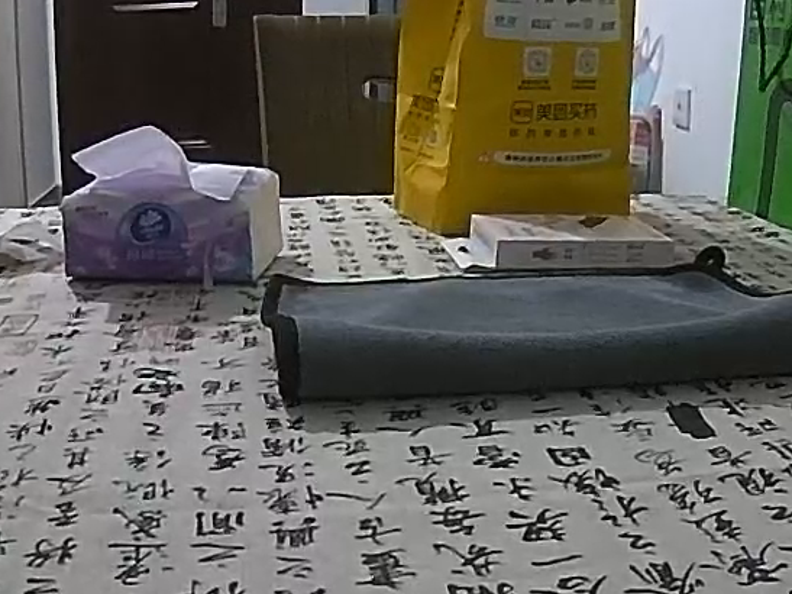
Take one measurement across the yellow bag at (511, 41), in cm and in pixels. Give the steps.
Real size ≈ 18.9 cm
Edge pixels: (401, 39), (630, 45)
Apparent size = sqrt((630 - 401)^2 + (45 - 39)^2) = 229 px
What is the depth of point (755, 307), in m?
0.541
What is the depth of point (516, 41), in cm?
79.2
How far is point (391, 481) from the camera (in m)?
0.425
